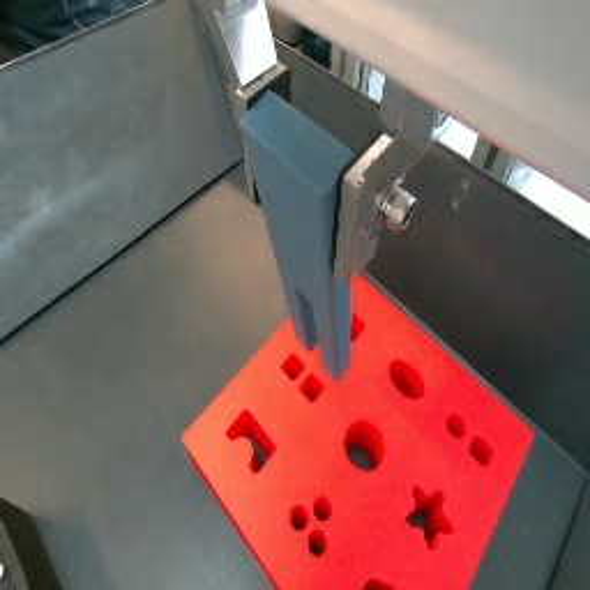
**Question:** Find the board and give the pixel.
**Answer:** column 250, row 381

